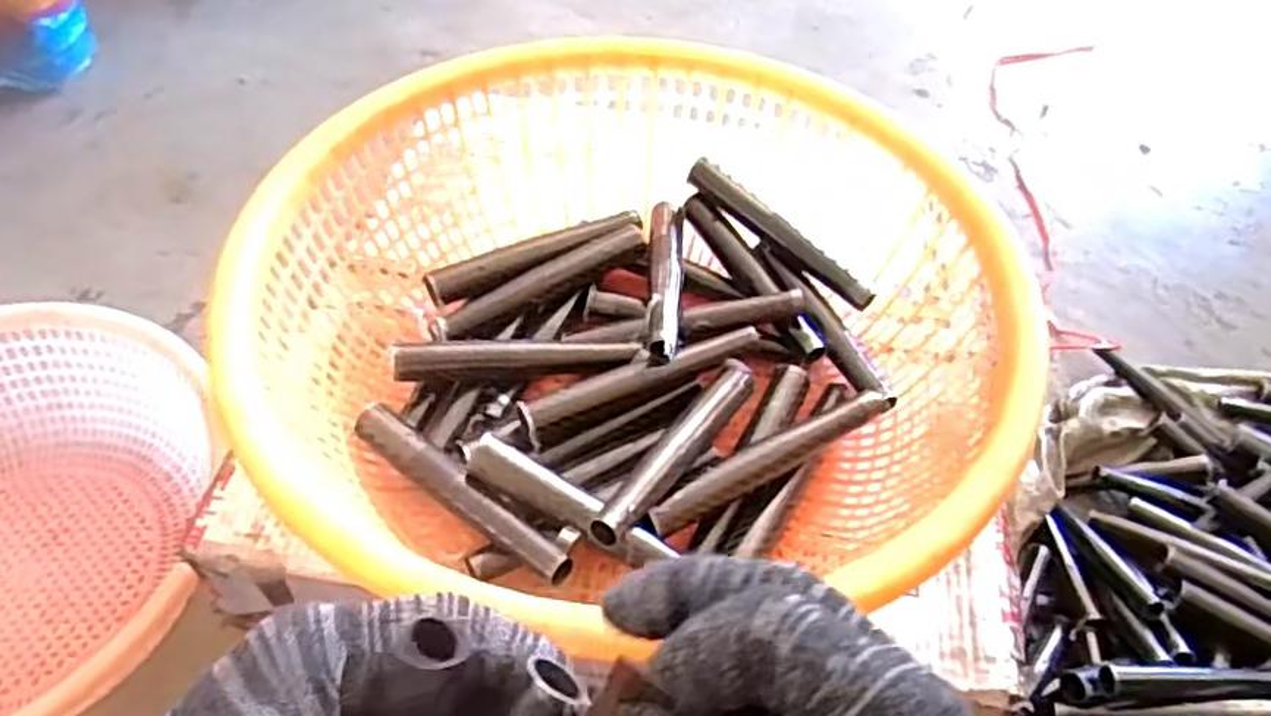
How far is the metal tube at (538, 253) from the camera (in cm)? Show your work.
Edges: (427, 293), (640, 219)
Actual span ≈ 14.4 cm
Span in the image = sqrt((640 - 427)^2 + (293 - 219)^2) = 225 px
Focal length ≈ 890 px
Distance = focal length * actual span / span in the image = 890 * 14.4 / 225 = 57.0 cm
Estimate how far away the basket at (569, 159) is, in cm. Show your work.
Edges: (206, 347), (1047, 347)
Actual span ≈ 48.1 cm
Span in the image = 1047 - 206 = 841 px
Distance = focal length * actual span / span in the image = 890 * 48.1 / 841 = 50.9 cm
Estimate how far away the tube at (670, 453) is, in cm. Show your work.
Edges: (749, 368), (594, 540)
Actual span ≈ 12.5 cm
Span in the image = sqrt((749 - 594)^2 + (540 - 368)^2) = 232 px
Distance = focal length * actual span / span in the image = 890 * 12.5 / 232 = 48.0 cm
